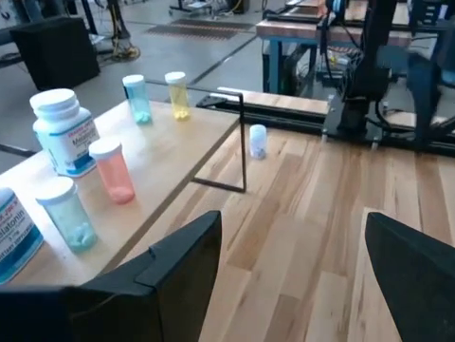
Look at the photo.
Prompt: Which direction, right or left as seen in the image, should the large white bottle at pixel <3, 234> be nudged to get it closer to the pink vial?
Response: Right.

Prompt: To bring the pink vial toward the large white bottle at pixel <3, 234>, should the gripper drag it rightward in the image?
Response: No.

